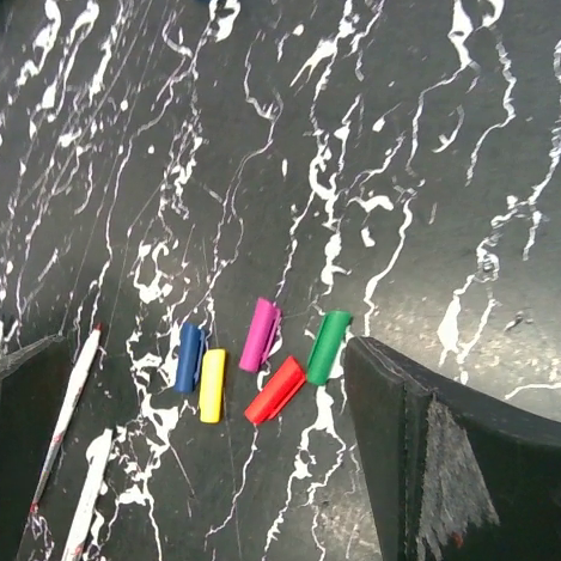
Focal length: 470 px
[request] Give the distance from the end effector fingertips to the blue cap at pixel (191, 335). Use centimetres.
[reply] 14cm in a straight line.
[request] Which is closer to the manipulator's fingertips, the yellow cap at pixel (213, 364) or the white pen at pixel (80, 371)?
[reply] My pick is the yellow cap.
[request] What direction, left or right, puts the gripper in line with the green cap at pixel (335, 322)?
[reply] Right!
[request] need to line the fingers up with the red cap at pixel (285, 383), which way, left or right?
[reply] It's right for the red cap at pixel (285, 383).
[request] Distance the end effector must still advance to draw level with the red cap at pixel (285, 383)? Use centimetres.
[reply] Approx. 4cm.
